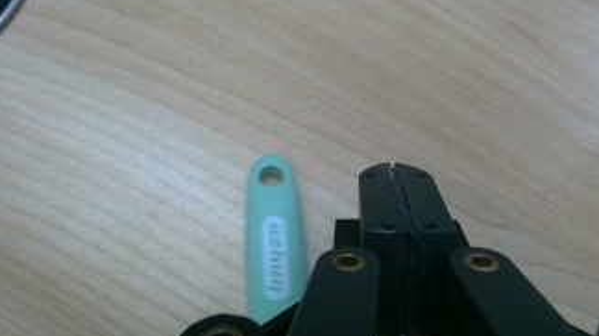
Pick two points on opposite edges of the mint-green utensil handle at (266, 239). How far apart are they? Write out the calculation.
Real size ≈ 1.7 cm
Edge pixels: (246, 239), (304, 239)
Apparent size = 304 − 246 = 58 px
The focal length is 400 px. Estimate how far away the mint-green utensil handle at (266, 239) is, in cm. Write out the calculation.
Distance = focal length × real size / apparent size = 400 × 1.7 / 58 = 11.7 cm
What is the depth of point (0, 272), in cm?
11.2
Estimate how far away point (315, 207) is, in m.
0.133
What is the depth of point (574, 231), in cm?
14.3
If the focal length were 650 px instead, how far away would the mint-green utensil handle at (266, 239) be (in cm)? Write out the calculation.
Distance = focal length × real size / apparent size = 650 × 1.7 / 58 = 19.1 cm
